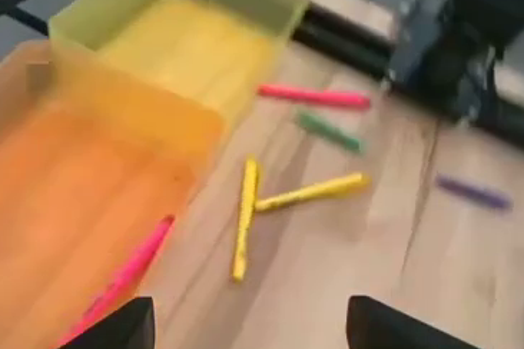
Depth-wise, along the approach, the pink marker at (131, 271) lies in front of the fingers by 9.3 inches.
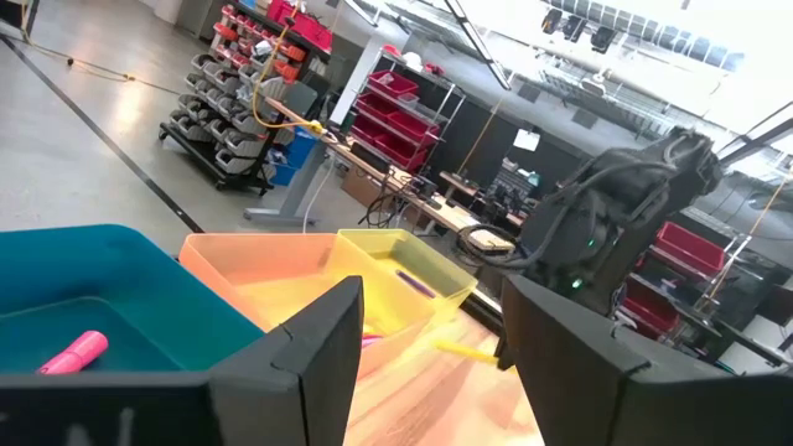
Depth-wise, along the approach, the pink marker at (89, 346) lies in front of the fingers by 4.9 inches.
